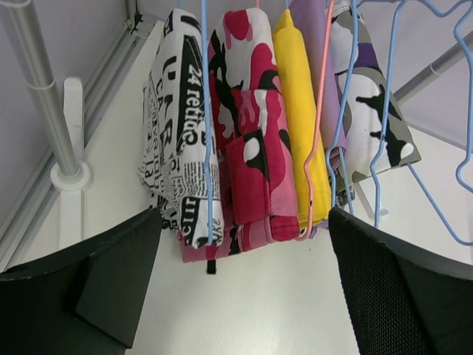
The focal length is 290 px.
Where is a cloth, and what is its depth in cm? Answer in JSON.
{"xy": [171, 169], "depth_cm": 29.5}
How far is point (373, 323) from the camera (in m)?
0.10
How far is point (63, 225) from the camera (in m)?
0.43
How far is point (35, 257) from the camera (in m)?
0.42
